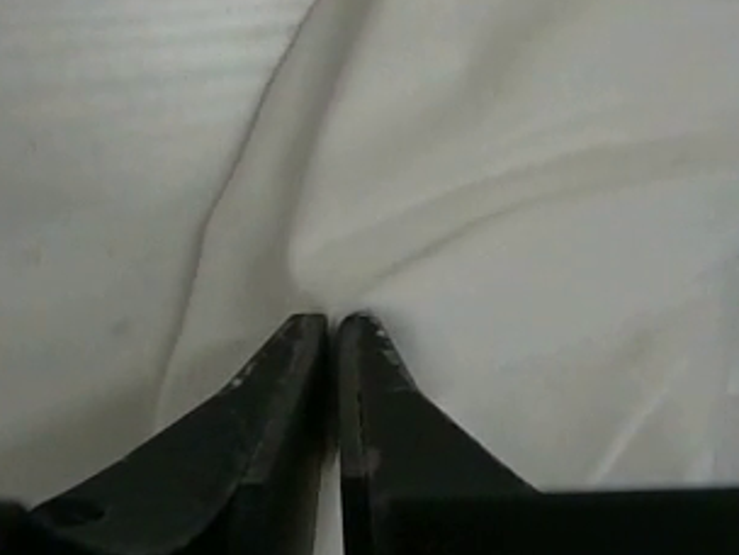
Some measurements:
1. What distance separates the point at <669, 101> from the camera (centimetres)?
18.3 centimetres
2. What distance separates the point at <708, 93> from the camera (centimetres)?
18.5 centimetres
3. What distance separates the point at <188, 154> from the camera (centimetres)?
17.6 centimetres
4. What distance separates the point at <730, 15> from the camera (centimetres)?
18.6 centimetres
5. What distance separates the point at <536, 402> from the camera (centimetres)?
17.8 centimetres
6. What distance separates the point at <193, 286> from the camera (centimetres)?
17.6 centimetres
